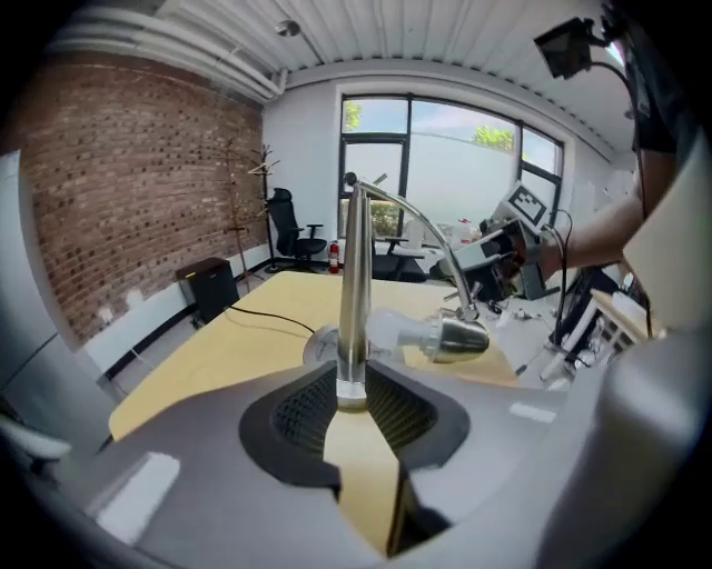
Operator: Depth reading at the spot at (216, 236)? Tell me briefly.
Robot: Looks like 5 ft.
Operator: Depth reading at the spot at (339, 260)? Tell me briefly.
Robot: Looks like 8 ft.
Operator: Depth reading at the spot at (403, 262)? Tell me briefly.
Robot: Looks like 4 ft.
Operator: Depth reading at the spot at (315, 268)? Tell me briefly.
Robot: Looks like 8 ft.
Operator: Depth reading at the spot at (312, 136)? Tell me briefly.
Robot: Looks like 6 ft.
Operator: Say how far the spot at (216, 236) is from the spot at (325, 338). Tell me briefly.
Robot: 7 ft or so.
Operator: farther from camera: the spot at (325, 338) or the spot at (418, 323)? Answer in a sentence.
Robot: The spot at (325, 338) is deeper.
